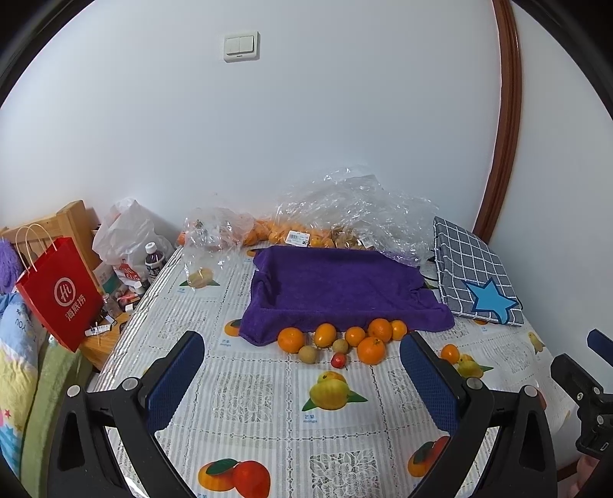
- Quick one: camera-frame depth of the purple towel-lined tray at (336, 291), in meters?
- 0.461 meters
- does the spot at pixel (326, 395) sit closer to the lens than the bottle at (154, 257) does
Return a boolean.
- true
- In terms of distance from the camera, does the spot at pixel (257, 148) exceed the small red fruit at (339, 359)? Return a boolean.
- true
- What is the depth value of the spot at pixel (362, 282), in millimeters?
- 489 millimeters
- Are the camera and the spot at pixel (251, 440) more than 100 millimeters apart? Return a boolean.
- true
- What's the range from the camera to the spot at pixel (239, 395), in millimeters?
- 269 millimeters
